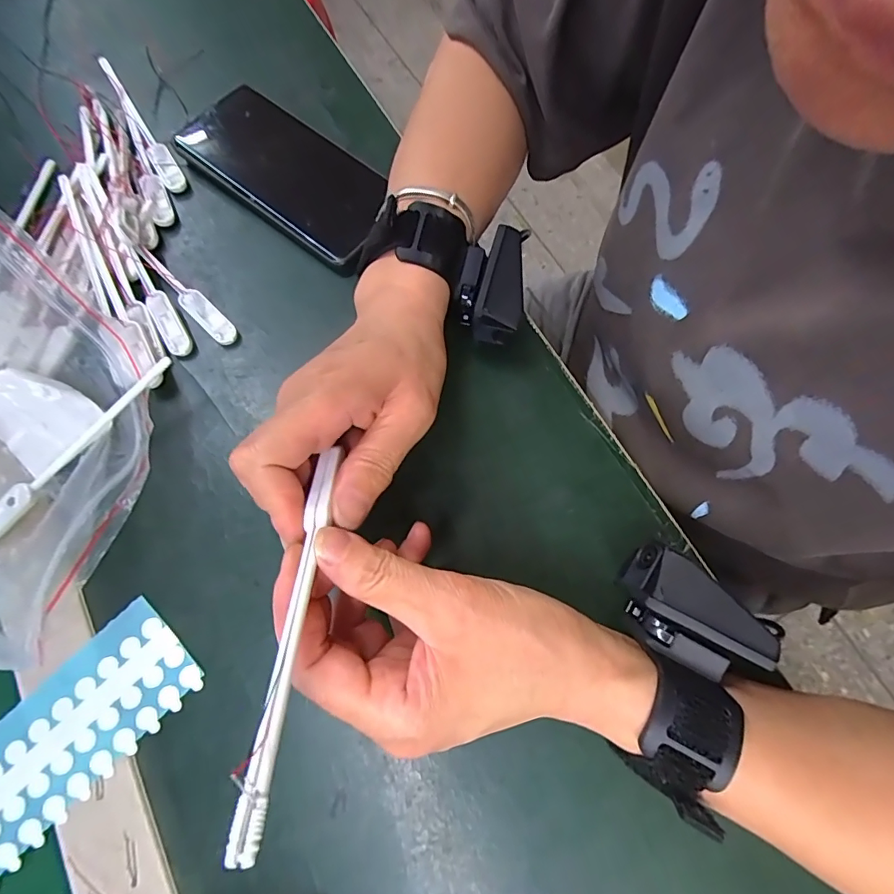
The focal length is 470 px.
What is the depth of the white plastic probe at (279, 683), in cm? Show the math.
Edge pixels: (321, 453), (233, 869)
True span across the line of sight ≈ 14.9 cm
Span in pixels = √((321 - 233)² + (869 - 453)²) = 425 px
Depth = focal length · true span / span in pixels = 470 · 14.9 / 425 = 16.5 cm
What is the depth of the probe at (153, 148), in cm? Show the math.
Edge pixels: (102, 57), (182, 194)
True span across the line of sight ≈ 11.8 cm
Span in pixels = √((182 - 102)² + (194 - 57)²) = 159 px
Depth = focal length · true span / span in pixels = 470 · 11.8 / 159 = 34.9 cm
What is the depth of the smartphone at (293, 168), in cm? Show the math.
Edge pixels: (185, 125), (360, 251)
True span across the line of sight ≈ 15.0 cm
Span in pixels = √((360 - 185)² + (251 - 125)²) = 216 px
Depth = focal length · true span / span in pixels = 470 · 15.0 / 216 = 32.6 cm
